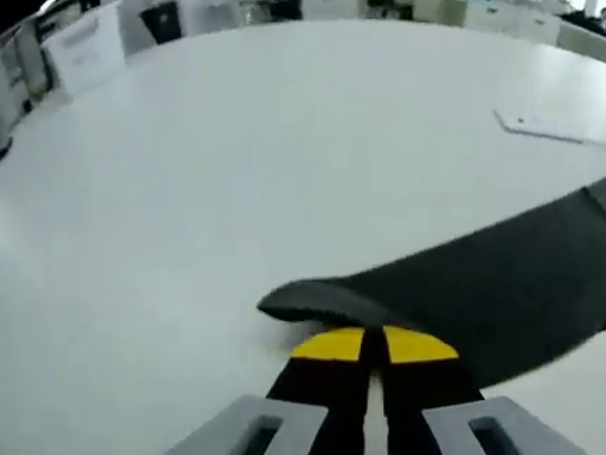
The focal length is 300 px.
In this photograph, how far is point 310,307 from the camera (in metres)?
0.14

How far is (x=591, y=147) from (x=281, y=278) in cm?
40.6

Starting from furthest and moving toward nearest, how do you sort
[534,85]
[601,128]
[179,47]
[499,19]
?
[499,19] → [179,47] → [534,85] → [601,128]

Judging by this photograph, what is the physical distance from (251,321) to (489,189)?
0.726 ft

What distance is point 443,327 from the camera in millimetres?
159

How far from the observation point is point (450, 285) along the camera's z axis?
176 millimetres

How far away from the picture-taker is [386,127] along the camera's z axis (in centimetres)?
30.4

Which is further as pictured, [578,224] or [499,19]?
[499,19]

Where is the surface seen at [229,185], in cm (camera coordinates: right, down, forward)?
(-7.1, -3.8, 27.6)

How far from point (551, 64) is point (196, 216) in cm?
78.1

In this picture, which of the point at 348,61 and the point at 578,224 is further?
the point at 348,61

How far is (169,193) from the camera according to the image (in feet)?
0.93

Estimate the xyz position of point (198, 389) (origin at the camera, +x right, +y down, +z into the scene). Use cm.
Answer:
(-7.0, 9.9, 16.0)

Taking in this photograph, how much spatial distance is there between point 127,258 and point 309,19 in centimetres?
210.2

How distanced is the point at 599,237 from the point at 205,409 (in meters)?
0.33

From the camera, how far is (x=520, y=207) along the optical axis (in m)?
0.21

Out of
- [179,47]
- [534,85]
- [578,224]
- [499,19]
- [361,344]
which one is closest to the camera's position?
[361,344]

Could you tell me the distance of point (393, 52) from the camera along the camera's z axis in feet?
1.56

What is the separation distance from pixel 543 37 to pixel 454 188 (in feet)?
7.72

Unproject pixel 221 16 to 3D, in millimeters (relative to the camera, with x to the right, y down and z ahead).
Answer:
(-835, -1801, 2113)

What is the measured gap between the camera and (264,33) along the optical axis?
0.68 m

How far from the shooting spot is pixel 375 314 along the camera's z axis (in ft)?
0.41

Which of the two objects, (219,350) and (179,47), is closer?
(219,350)
